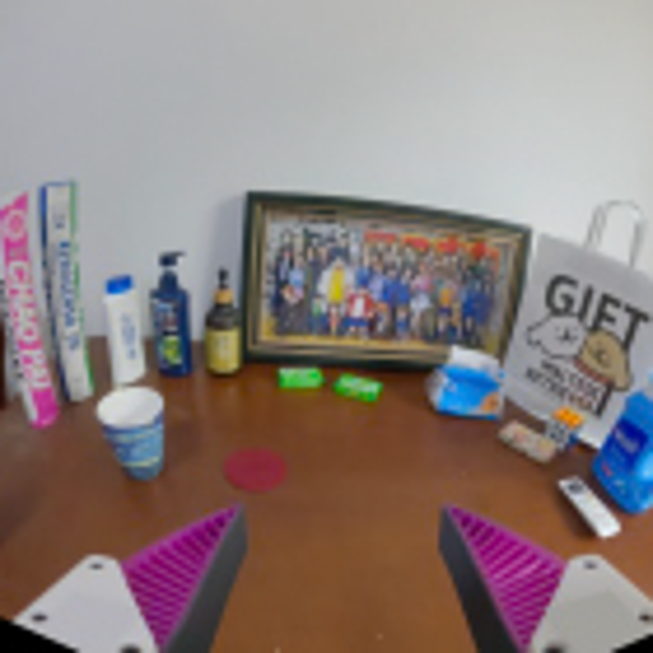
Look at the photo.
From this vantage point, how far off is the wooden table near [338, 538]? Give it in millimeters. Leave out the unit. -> 445
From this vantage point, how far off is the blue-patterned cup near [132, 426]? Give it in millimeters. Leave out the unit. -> 442
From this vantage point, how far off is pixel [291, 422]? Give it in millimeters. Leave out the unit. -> 662
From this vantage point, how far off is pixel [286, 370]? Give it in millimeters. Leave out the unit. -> 772
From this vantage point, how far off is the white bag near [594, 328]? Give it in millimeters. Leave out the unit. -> 615
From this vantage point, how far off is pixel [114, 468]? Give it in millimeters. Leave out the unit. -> 507
